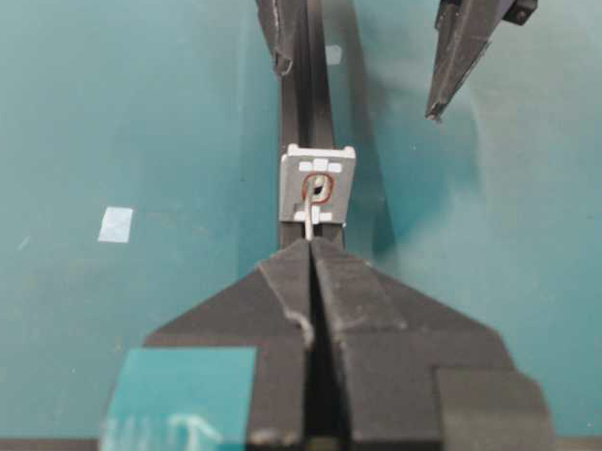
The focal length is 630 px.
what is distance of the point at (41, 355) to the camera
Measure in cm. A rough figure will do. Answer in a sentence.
In camera coordinates, the point at (41, 355) has a depth of 20 centimetres.
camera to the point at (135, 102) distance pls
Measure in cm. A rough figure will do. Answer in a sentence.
The point at (135, 102) is at a depth of 29 centimetres.
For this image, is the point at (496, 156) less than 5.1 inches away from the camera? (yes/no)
No.
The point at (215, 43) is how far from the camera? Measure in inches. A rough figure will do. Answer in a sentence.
The point at (215, 43) is at a depth of 13 inches.
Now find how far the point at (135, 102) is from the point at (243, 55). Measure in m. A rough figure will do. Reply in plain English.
Straight-line distance, the point at (243, 55) to the point at (135, 102): 0.07 metres.
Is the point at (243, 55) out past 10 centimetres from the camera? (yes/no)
Yes.
